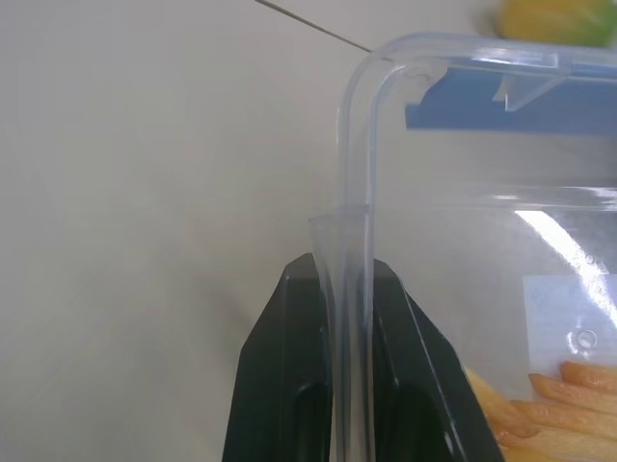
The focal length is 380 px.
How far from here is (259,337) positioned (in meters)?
0.07

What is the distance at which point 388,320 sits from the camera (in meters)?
0.07

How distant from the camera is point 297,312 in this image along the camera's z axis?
69mm

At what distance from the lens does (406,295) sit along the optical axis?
0.246ft

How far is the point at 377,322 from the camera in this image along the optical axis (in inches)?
2.70

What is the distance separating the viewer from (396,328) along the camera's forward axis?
2.63 inches

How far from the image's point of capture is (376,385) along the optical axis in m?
0.06

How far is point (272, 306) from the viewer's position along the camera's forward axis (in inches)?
2.84

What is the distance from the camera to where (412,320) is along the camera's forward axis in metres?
0.07
